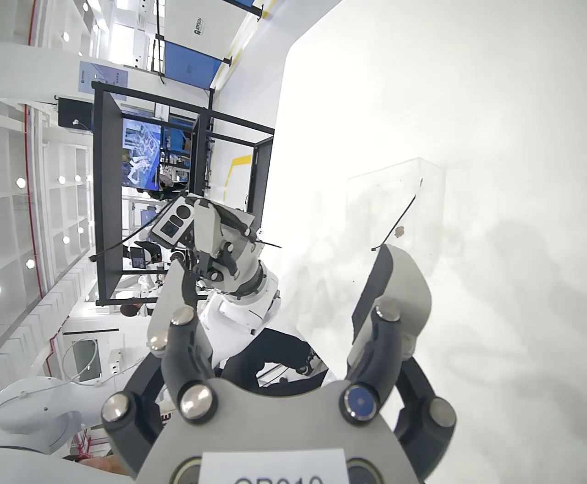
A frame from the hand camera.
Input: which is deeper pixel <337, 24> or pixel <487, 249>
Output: pixel <337, 24>
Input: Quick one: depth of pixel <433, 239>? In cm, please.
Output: 22.1
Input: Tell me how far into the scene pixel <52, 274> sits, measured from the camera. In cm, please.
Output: 318.4
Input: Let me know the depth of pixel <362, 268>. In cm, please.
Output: 30.4
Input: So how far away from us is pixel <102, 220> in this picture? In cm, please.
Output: 71.1
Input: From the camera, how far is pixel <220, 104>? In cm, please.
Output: 402.3
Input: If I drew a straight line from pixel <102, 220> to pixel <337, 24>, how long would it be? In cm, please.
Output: 84.3
